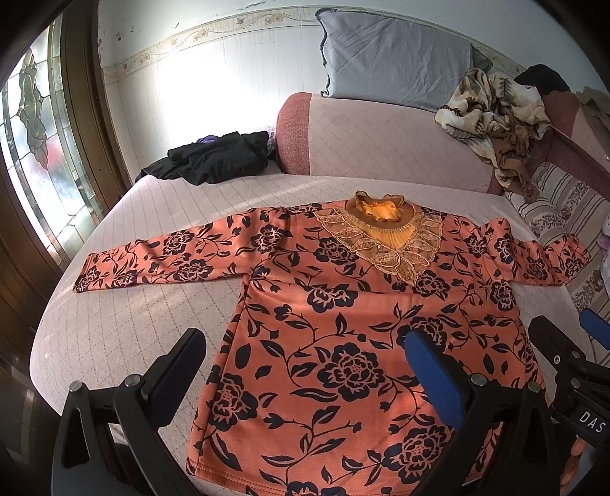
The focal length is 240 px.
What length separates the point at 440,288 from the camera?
0.303m

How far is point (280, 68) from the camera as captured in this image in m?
0.644

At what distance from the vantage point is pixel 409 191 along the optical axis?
54.4 centimetres

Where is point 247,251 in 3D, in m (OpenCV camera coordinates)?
(-0.087, -0.016, 0.358)

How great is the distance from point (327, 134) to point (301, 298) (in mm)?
462

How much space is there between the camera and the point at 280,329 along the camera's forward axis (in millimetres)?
274

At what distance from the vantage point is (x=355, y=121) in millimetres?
533

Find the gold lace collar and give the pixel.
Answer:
(381, 237)

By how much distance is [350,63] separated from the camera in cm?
51.1

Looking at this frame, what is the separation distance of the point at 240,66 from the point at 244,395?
1000mm

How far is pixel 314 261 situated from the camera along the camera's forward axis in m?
0.354

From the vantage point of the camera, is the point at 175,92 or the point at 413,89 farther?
the point at 175,92

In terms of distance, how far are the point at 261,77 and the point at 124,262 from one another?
0.787 meters

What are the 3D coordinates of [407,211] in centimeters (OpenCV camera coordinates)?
(21.1, -10.2, 43.4)

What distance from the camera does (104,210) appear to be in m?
0.749

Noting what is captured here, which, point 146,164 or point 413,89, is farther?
point 146,164

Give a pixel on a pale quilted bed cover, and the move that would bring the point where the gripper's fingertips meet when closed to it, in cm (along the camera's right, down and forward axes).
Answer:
(134, 305), offset (-26.8, 3.4, 16.6)

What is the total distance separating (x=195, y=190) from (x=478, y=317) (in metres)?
0.638
